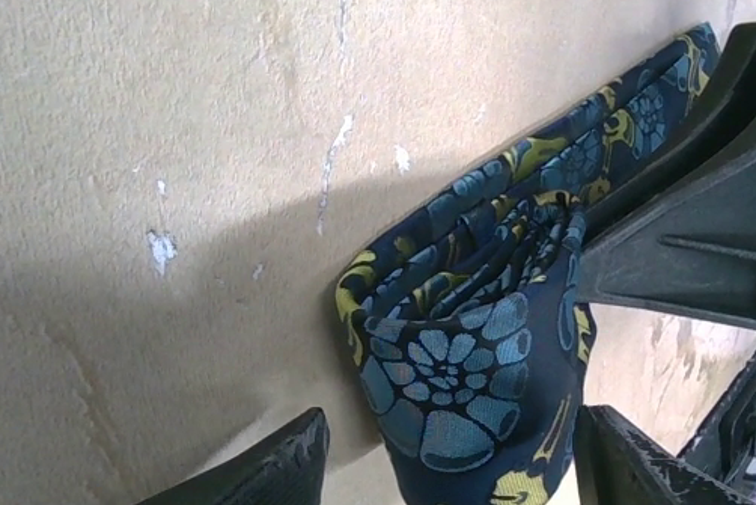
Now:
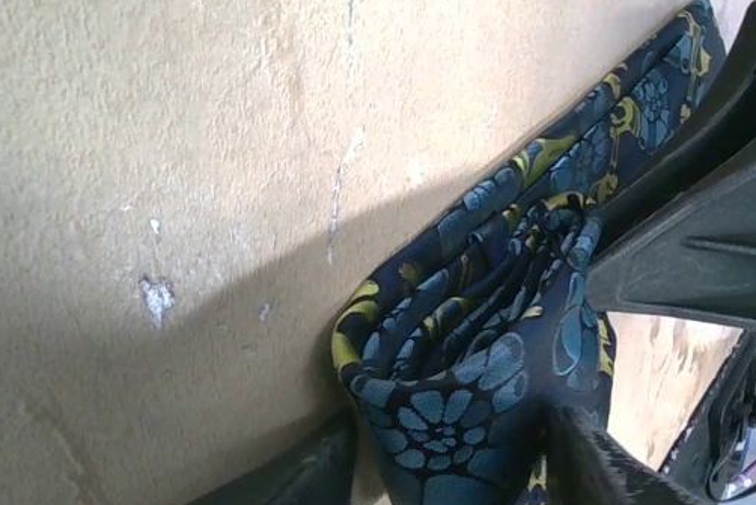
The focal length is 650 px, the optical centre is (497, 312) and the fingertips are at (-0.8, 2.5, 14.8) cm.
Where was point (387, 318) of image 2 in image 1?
[381, 285]
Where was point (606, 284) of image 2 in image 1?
[585, 275]
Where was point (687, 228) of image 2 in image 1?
[662, 226]
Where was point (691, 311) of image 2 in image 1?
[665, 304]
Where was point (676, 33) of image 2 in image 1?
[675, 54]
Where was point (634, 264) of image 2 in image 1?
[613, 258]
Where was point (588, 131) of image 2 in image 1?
[580, 137]
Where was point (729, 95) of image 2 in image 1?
[712, 109]
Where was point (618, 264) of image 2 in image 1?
[597, 257]
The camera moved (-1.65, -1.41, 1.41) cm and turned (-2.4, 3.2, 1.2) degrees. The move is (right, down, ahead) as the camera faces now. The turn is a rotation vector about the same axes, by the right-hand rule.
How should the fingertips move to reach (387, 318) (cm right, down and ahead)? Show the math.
Match in image 1: (381, 285)
Lens distortion: small
Without the rotation = (381, 285) rotated by (2.4, -3.2, -1.2) degrees = (342, 260)
Shift in y = 260 - 318 = -58 px
Pixels from centre = 260 - 312 = -52 px
Depth = (focal length * move down - pixels from centre * move ahead) / shift = (650 * (-1.41) - (-52) * 1.41) / (-58) = (-916.5 - (-73.32)) / (-58) = -843.18 / (-58) = 14.5 cm
Right of the camera = (x - centre x) * depth / focal length = (387 - 497) * 14.5 / 650 = -2.5 cm
Down from the camera = (y - centre y) * depth / focal length = (318 - 312) * 14.5 / 650 = 0.1 cm
From the fingertips = (right, down, depth) - fingertips = (-2.5, 0.1, 14.5) - (-0.8, 2.5, 14.8) = (-1.7, -2.4, -0.3) cm
Is that point where the fingertips would close? no
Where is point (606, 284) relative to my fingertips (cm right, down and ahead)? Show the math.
Match in image 1: (585, 275)
Lens distortion: small
Without the rotation = (585, 275) rotated by (2.4, -3.2, -1.2) degrees = (547, 246)
Shift in x = 547 - 606 = -59 px
Pixels from centre = 547 - 497 = 50 px
Depth = (focal length * move right - pixels from centre * move ahead) / shift = (650 * (-1.65) - 50 * 1.41) / (-59) = (-1072.5 - 70.5) / (-59) = -1143 / (-59) = 19.4 cm
Right of the camera = (x - centre x) * depth / focal length = (606 - 497) * 19.4 / 650 = 3.3 cm
Down from the camera = (y - centre y) * depth / focal length = (284 - 312) * 19.4 / 650 = -0.8 cm
From the fingertips = (right, down, depth) - fingertips = (3.3, -0.8, 19.4) - (-0.8, 2.5, 14.8) = (4.1, -3.3, 4.6) cm
Is that point where the fingertips would close? no
